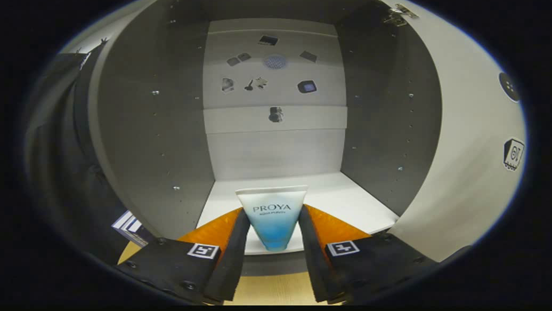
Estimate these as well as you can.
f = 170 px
* **camera-to-spot at (352, 182) distance:** 43.1 cm.
* **depth at the back panel seen at (274, 152):** 45.2 cm.
* **camera depth of the spot at (186, 178):** 26.8 cm.
* **the spot at (329, 205) distance from viewpoint:** 33.7 cm.
* **d(the cabinet seen at (157, 126), the spot at (227, 101)):** 24.1 cm.
